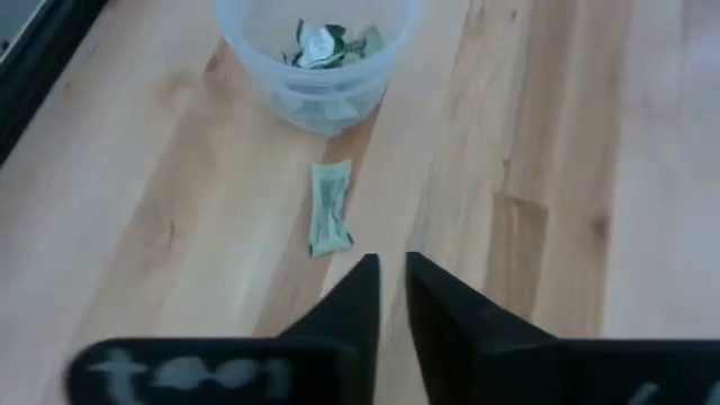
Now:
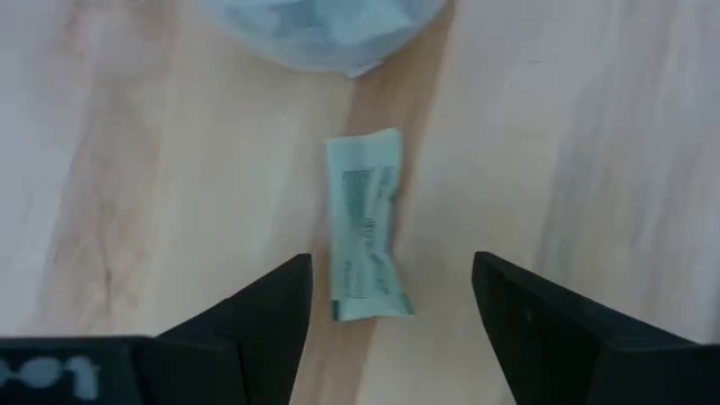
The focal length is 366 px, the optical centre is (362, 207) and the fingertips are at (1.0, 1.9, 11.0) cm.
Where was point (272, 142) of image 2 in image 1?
[284, 163]
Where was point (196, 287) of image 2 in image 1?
[228, 234]
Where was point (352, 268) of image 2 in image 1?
[321, 227]
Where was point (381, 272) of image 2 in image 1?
[337, 225]
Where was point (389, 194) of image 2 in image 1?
[344, 190]
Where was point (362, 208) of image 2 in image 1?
[330, 196]
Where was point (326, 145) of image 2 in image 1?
[312, 167]
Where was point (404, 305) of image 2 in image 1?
[348, 239]
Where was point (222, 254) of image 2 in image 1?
[247, 217]
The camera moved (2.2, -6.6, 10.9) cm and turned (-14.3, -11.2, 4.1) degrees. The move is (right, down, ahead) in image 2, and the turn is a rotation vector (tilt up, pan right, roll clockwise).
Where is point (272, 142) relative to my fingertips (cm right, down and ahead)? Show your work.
In image 1: (284, 163)
Lens distortion: small
With the camera's turn undone = (284, 163) rotated by (14.3, 11.2, -4.1) degrees = (348, 71)
Parallax in x = 348 - 272 = 76 px
Pixels from centre = 348 - 362 = -14 px
Depth = (focal length * move right - pixels from centre * move ahead) / parallax = (366 * 2.2 - (-14) * 10.9) / 76 = (805.2 - (-152.6)) / 76 = 957.8 / 76 = 12.6 cm
Right of the camera = (x - centre x) * depth / focal length = (272 - 362) * 12.6 / 366 = -3.1 cm
Down from the camera = (y - centre y) * depth / focal length = (142 - 207) * 12.6 / 366 = -2.2 cm
From the fingertips = (right, down, depth) - fingertips = (-3.1, -2.2, 12.6) - (1.0, 1.9, 11.0) = (-4.1, -4.1, 1.6) cm
If I closed now, would that point be between the fingertips? no
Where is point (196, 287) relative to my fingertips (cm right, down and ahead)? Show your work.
In image 1: (228, 234)
Lens distortion: small
With the camera's turn undone = (228, 234) rotated by (14.3, 11.2, -4.1) degrees = (303, 149)
Parallax in y = 149 - 287 = -138 px
Pixels from centre = 149 - 207 = -58 px
Depth = (focal length * move down - pixels from centre * move ahead) / parallax = (366 * (-6.6) - (-58) * 10.9) / (-138) = (-2415.6 - (-632.2)) / (-138) = -1783.4 / (-138) = 12.9 cm
Right of the camera = (x - centre x) * depth / focal length = (196 - 362) * 12.9 / 366 = -5.9 cm
Down from the camera = (y - centre y) * depth / focal length = (287 - 207) * 12.9 / 366 = 2.8 cm
From the fingertips = (right, down, depth) - fingertips = (-5.9, 2.8, 12.9) - (1.0, 1.9, 11.0) = (-6.9, 0.9, 1.9) cm
If I closed now, would that point be between the fingertips? no
